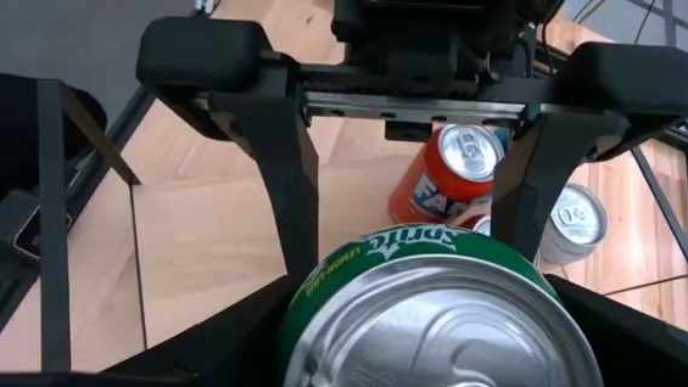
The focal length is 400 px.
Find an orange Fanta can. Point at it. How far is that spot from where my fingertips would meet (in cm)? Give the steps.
Where the fingertips would meet: pixel (423, 289), depth: about 10.9 cm
Orange Fanta can: pixel (443, 183), depth: about 30.0 cm
Ahead = object depth - fingertip depth = 30.0 - 10.9 = 19.1 cm
Right of the fingertips: about 3.4 cm
Down from the fingertips: about -4.8 cm
Distance = sqrt(ahead^2 + right^2 + down^2) = sqrt(19.1^2 + 3.4^2 + (-4.8)^2) = 20.0 cm
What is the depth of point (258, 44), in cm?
13.3
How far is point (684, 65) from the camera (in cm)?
12.7
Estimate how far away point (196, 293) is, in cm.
32.6
